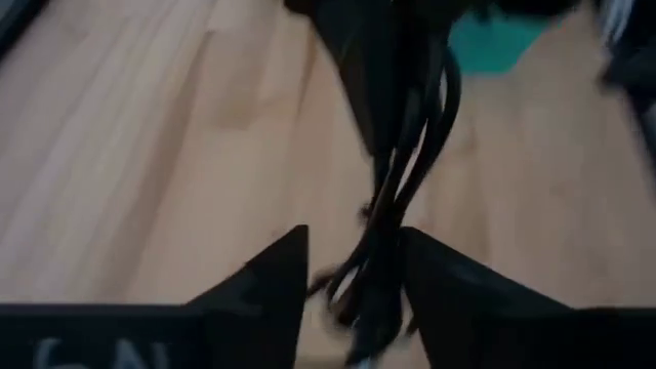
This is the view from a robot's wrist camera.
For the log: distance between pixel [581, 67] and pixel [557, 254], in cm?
23.2 cm
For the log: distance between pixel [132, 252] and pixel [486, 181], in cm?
33.8 cm
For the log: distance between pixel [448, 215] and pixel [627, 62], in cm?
28.0 cm
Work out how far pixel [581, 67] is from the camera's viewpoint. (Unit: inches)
14.6 in
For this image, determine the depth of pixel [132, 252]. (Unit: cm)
30.5 cm
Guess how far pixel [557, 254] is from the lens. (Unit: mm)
282 mm
